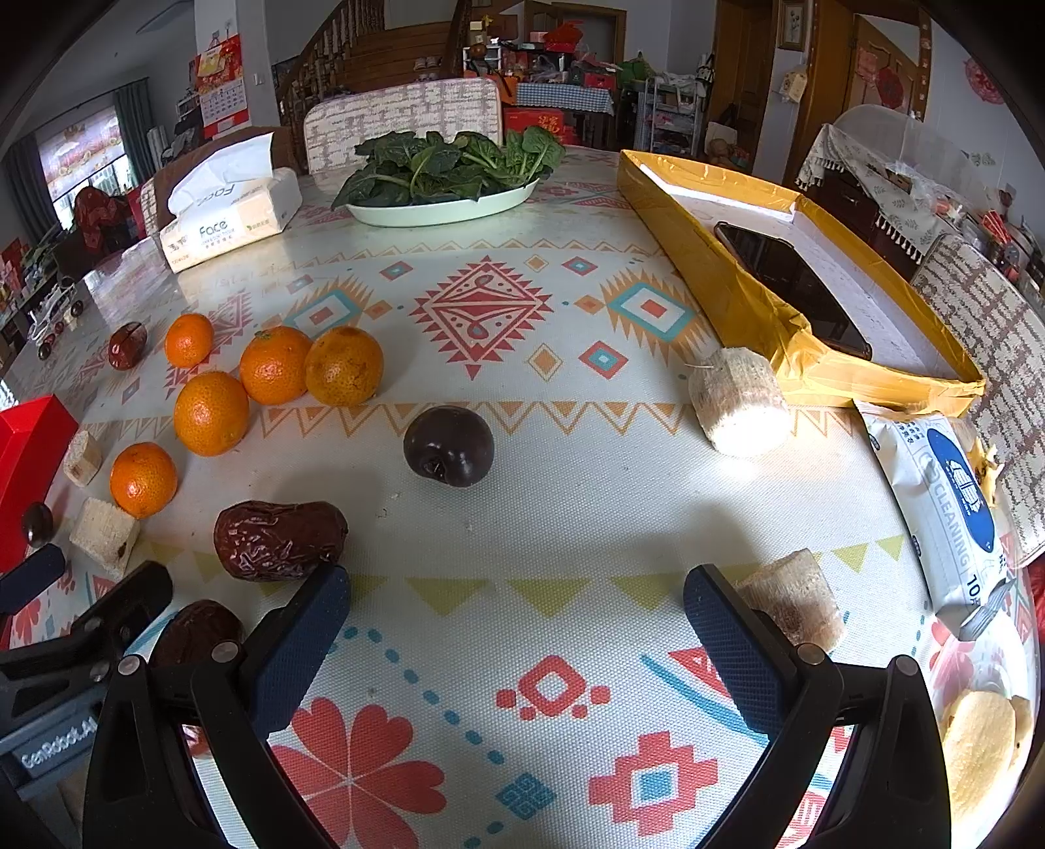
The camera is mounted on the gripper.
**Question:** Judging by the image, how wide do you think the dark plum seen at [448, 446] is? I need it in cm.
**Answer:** 3.0 cm

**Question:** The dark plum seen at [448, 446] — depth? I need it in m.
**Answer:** 0.120 m

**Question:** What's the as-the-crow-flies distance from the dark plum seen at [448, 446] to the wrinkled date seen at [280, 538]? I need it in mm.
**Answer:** 58 mm

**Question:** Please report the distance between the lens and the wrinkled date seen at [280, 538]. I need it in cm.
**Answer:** 9.9 cm

